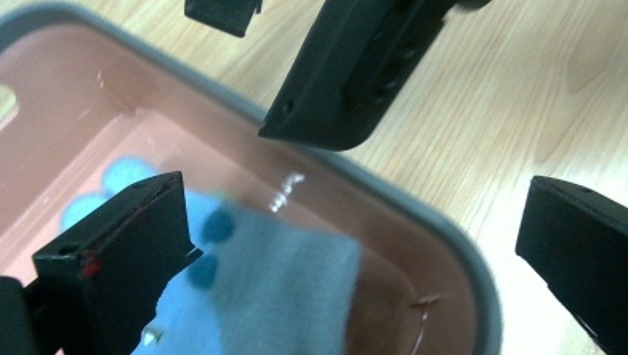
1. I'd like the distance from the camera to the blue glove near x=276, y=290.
140 millimetres.
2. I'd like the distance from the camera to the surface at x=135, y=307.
65 millimetres.
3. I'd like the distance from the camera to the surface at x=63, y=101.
222 millimetres.
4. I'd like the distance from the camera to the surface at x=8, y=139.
207 millimetres.
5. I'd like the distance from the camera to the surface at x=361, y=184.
128 millimetres.
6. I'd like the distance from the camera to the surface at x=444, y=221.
116 millimetres.
